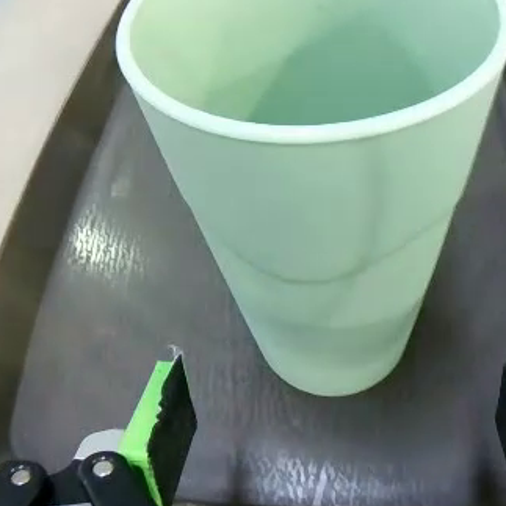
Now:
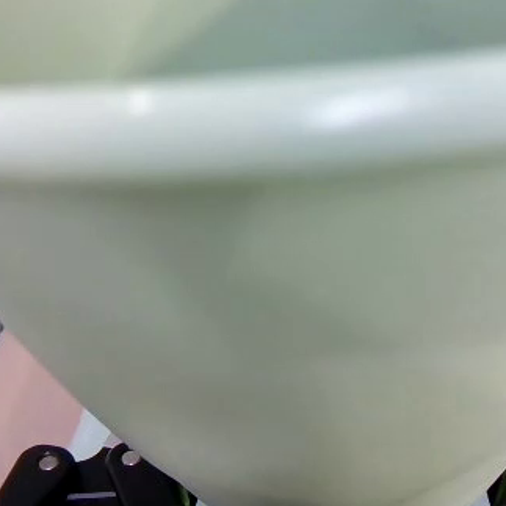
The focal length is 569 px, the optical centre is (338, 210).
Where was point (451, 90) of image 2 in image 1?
moved
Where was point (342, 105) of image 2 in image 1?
moved
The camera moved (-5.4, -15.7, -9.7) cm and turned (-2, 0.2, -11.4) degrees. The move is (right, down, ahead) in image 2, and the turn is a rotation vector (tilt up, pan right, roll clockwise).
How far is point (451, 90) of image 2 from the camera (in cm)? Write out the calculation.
Same point in image 1: it moved, so can't triangulate
Depth by eye ≈ 3.2 cm
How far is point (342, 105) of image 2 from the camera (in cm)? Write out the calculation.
Same point in image 1: it moved, so can't triangulate
Depth by eye ≈ 3.2 cm
